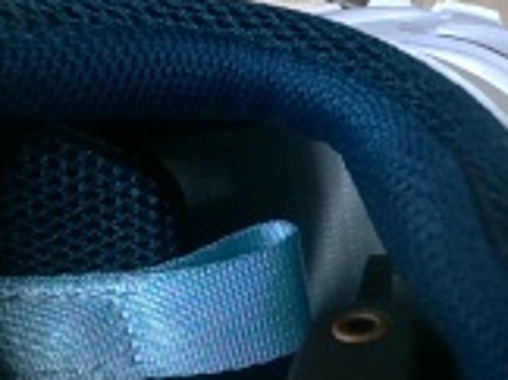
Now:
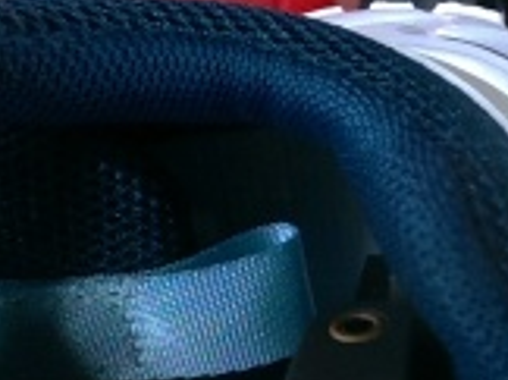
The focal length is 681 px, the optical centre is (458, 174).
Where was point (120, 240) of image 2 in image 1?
moved
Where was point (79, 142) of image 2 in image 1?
moved
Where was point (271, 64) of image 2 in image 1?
moved
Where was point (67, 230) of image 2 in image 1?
moved
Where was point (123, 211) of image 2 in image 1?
moved
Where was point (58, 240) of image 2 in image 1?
moved
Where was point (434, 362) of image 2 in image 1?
on the gripper
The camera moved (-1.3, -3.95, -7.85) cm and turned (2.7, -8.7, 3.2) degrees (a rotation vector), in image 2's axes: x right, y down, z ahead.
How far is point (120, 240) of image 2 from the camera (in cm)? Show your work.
Match in image 1: it moved, so can't triangulate
Estimated depth ≈ 9.8 cm
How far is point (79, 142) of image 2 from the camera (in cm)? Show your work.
Match in image 1: it moved, so can't triangulate
Estimated depth ≈ 9.4 cm
